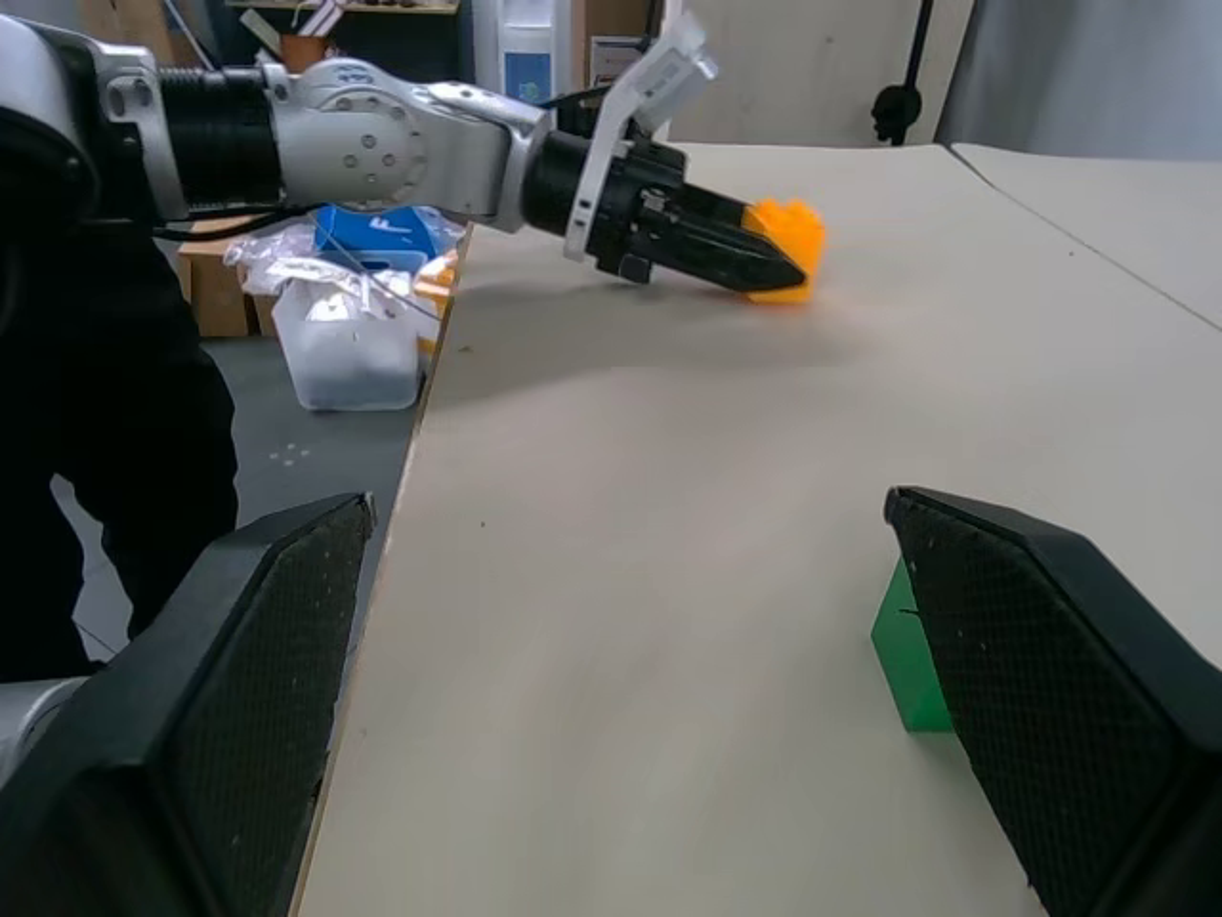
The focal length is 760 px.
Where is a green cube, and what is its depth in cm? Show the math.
Location: (909, 661)
Edge pixels: (886, 594), (926, 732)
Size in the image = sqrt((926 - 886)^2 + (732 - 594)^2) = 144 px
Actual size: about 3.6 cm
Depth = focal length * actual size / size in the image = 760 * 3.6 / 144 = 19.0 cm
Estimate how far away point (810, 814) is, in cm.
17.1
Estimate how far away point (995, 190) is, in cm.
57.8
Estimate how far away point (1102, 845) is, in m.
0.06
